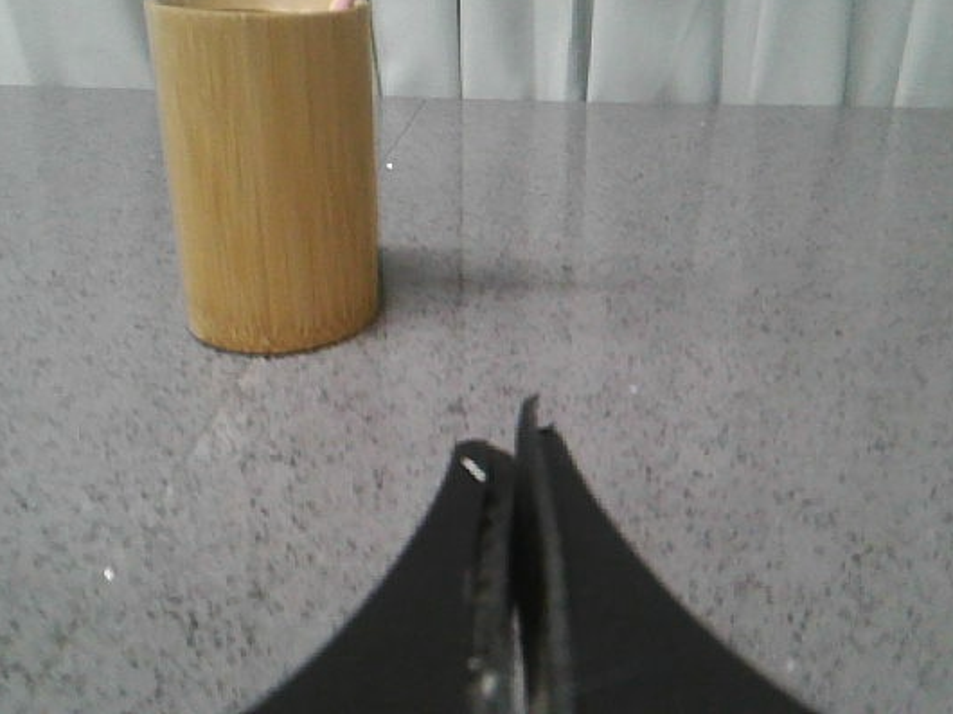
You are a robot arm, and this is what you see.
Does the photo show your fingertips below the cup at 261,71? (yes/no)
Yes
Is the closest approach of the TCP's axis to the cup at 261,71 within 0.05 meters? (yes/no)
No
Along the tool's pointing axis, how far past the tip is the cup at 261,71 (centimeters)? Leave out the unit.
21
